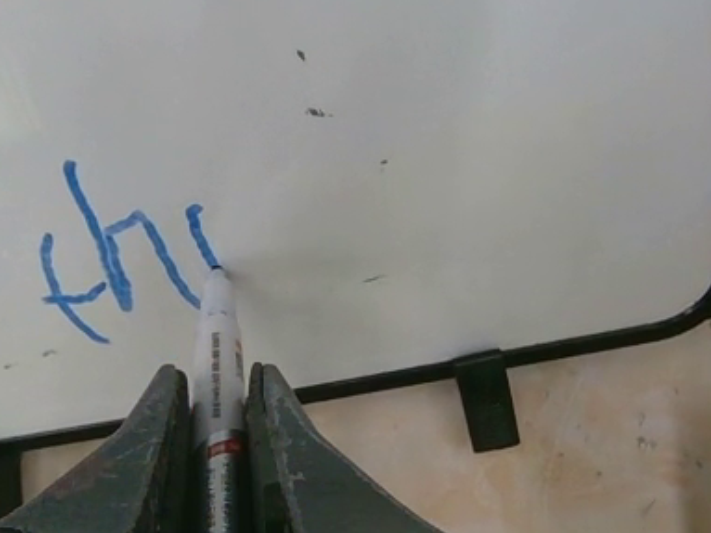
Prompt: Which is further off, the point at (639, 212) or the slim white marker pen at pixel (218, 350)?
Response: the point at (639, 212)

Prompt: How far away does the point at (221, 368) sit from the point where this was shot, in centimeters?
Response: 14.1 cm

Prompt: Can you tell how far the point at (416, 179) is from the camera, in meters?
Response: 0.193 m

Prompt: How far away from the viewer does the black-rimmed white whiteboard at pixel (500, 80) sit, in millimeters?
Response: 182 mm

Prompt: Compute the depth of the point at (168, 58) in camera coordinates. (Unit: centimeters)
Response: 17.6 cm

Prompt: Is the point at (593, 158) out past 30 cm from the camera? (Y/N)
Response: N

